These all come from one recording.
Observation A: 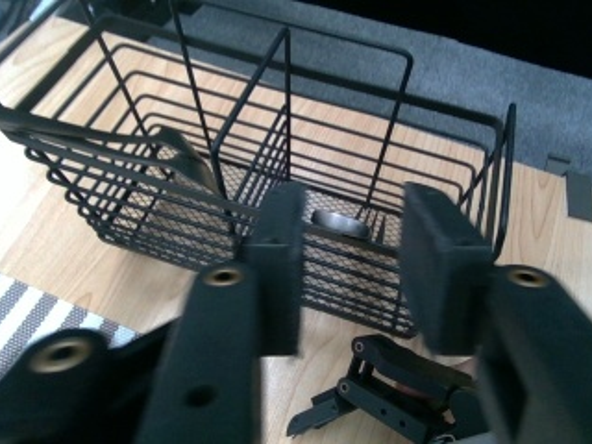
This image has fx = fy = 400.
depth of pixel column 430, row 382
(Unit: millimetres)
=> 168 mm
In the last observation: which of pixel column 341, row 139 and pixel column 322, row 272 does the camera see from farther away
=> pixel column 341, row 139
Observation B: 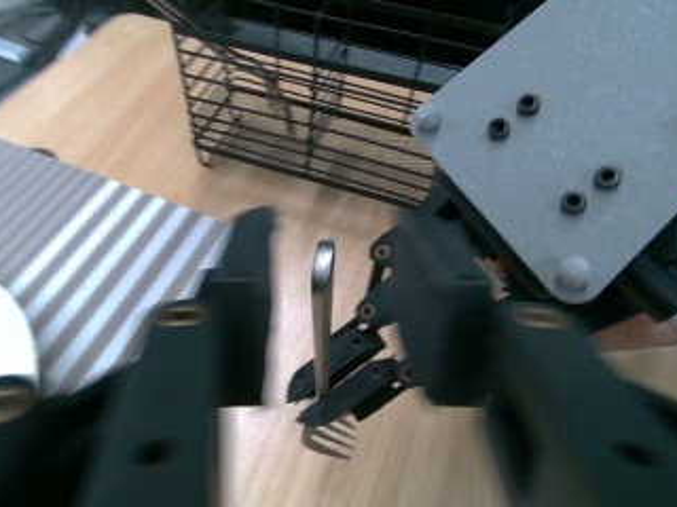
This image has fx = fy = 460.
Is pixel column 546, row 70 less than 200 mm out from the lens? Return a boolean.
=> true
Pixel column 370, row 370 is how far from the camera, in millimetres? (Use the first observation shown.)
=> 202 mm
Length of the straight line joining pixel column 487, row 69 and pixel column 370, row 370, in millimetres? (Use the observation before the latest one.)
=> 1309 mm
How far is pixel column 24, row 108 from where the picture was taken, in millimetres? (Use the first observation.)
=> 175 mm
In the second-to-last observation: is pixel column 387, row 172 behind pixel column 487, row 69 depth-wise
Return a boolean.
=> false
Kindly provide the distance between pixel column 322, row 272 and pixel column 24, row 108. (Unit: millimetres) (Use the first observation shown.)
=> 181 mm
